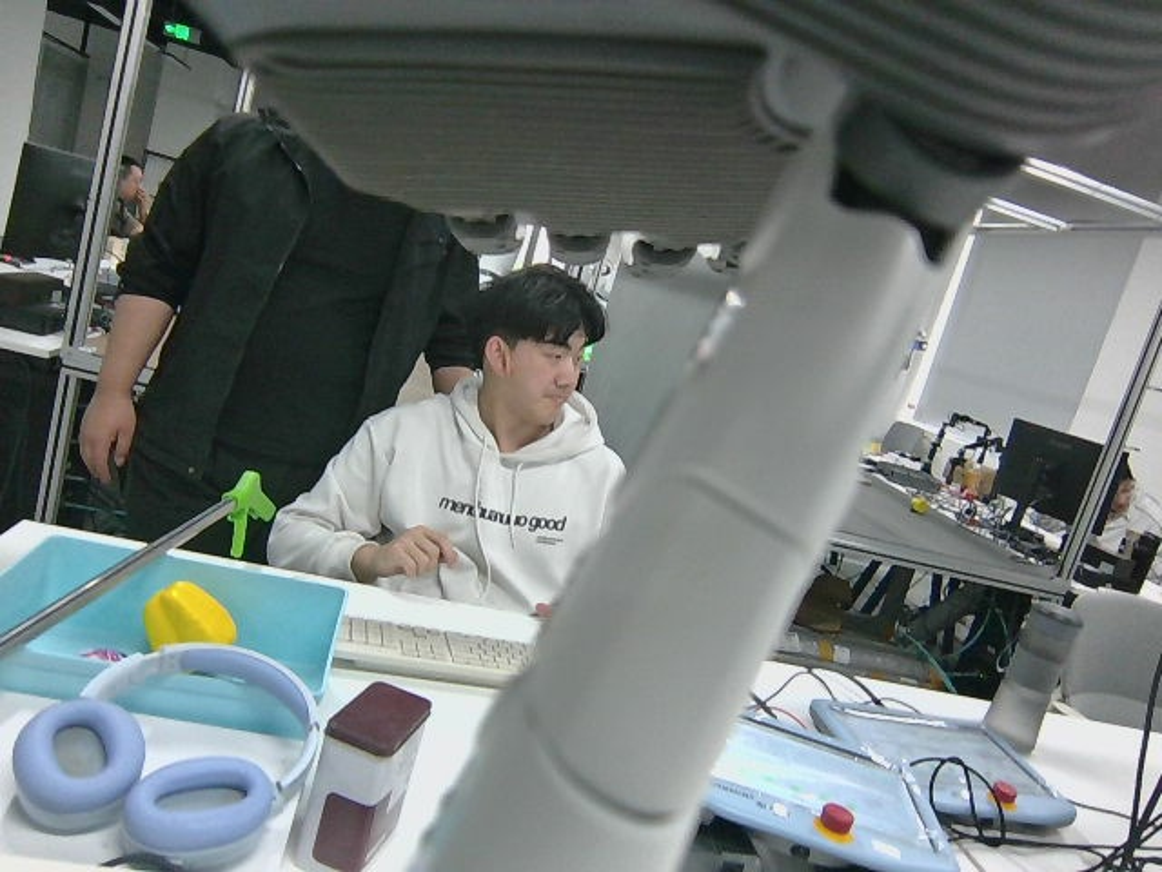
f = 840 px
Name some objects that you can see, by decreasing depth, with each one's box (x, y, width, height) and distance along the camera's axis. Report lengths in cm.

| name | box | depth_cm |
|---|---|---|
| gray water bottle | [984, 601, 98, 153] | 130.7 |
| white keyboard | [334, 616, 198, 71] | 102.8 |
| light blue tray | [0, 536, 347, 200] | 93.8 |
| yellow bell pepper | [143, 580, 95, 70] | 86.2 |
| blue headphones | [13, 643, 307, 224] | 54.9 |

